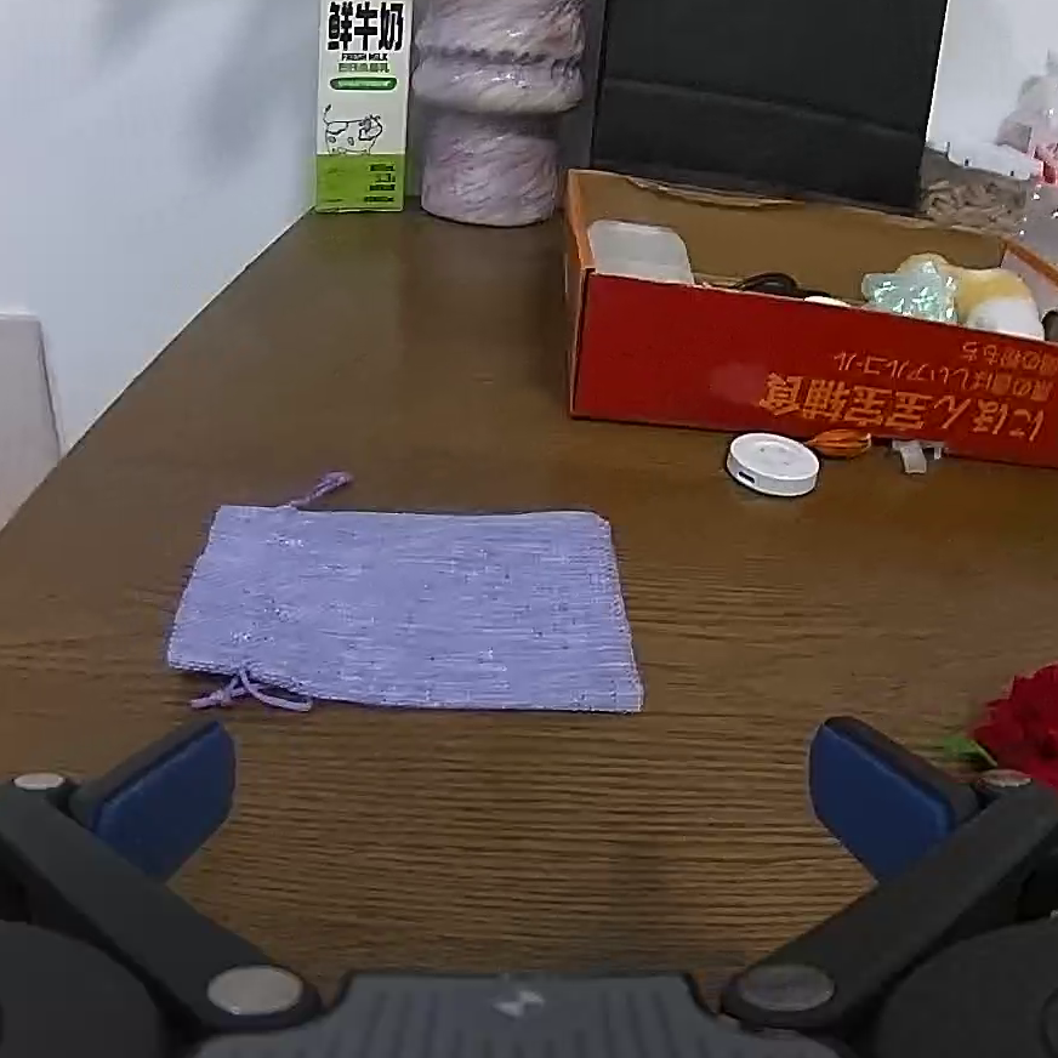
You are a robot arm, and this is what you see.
Query: Starting a slow downward pan at the top of the picture, which would a viewer see before the other: the white disc or the vase?
Result: the vase
Query: Pulling the white disc toward the side edge of the photo it's closest to: left or right?
Result: right
Query: A list sorted from nearest to farthest from the camera puts the vase before the white disc. Is that order correct or wrong?
Result: wrong
Query: Would shoving the white disc rightward bring it closer to the middle of the picture?
Result: no
Query: Would the red box near 872,394 mostly fit inside a crop of the image's right half?
Result: yes
